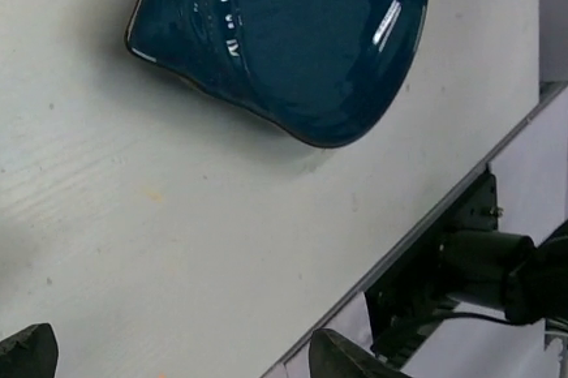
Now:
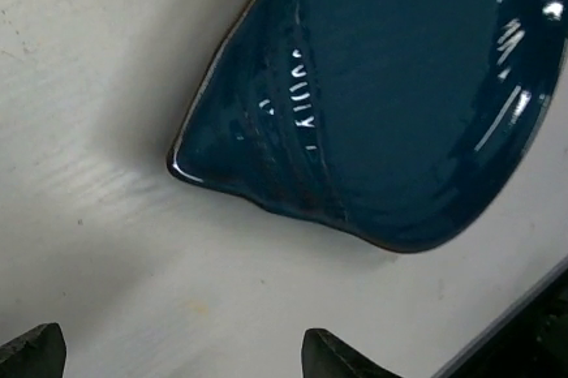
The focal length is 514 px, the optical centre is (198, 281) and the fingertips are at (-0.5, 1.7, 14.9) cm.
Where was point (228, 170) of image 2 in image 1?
[173, 53]
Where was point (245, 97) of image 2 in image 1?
out of view
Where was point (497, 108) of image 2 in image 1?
[381, 13]
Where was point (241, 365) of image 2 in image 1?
[193, 254]
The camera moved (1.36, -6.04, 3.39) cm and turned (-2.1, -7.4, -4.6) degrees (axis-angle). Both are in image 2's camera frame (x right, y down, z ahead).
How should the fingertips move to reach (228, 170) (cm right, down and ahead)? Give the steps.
Match in image 1: (173, 53)
Lens distortion: small
Without the rotation = (173, 53) rotated by (2.1, 7.4, 4.6) degrees = (259, 30)
Parallax in y = 30 - 170 = -140 px
Pixels from centre = 30 - 281 = -251 px
Depth = (focal length * move down - pixels from centre * move ahead) / parallax = (514 * (-6.04) - (-251) * 3.39) / (-140) = (-3104.56 - (-850.89)) / (-140) = -2253.67 / (-140) = 16.1 cm
Right of the camera = (x - centre x) * depth / focal length = (228 - 198) * 16.1 / 514 = 0.9 cm
Down from the camera = (y - centre y) * depth / focal length = (170 - 281) * 16.1 / 514 = -3.5 cm
Offset = (right, down, depth) - fingertips = (0.9, -3.5, 16.1) - (-0.5, 1.7, 14.9) = (1.4, -5.2, 1.2) cm
If I closed now, would that point be between the fingertips? no
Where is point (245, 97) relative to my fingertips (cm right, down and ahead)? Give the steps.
Match in image 1: out of view, so can't triangulate
Depth: about 16.0 cm
Right of the camera = (x - centre x) * depth / focal length = (245 - 198) * 16.0 / 514 = 1.5 cm
Down from the camera = (y - centre y) * depth / focal length = (97 - 281) * 16.0 / 514 = -5.7 cm
Offset = (right, down, depth) - fingertips = (1.5, -5.7, 16.0) - (-0.5, 1.7, 14.9) = (2.0, -7.4, 1.1) cm
If I closed now, would that point be between the fingertips? no
